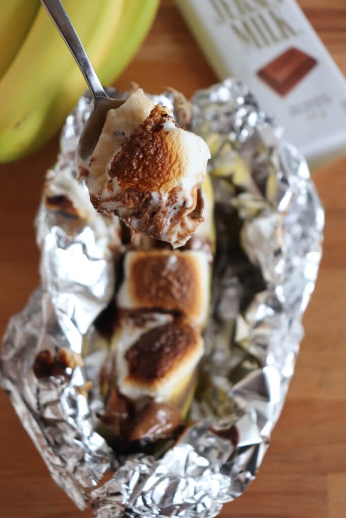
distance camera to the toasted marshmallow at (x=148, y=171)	256mm
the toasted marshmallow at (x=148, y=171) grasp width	43mm
